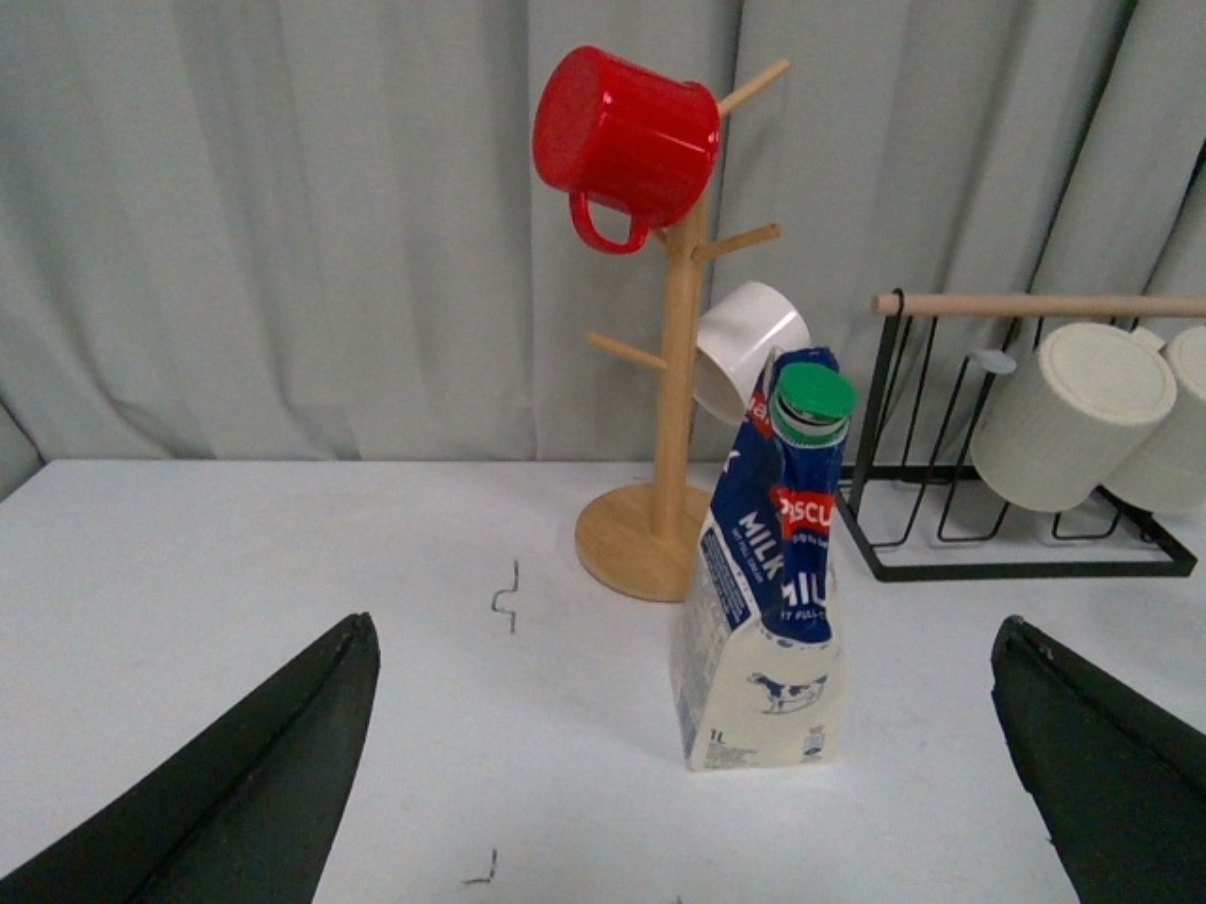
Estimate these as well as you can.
If an outpainting tool extended the scene outward past the cup, away from the red mug, which border would grow, left or right? -> right
Would a right-to-left scan of this photo reach the cup before the wooden mug tree? -> yes
With y measured upward from the image's bottom edge, which of the wooden mug tree or the cup comes first when sorting by y ascending? -> the wooden mug tree
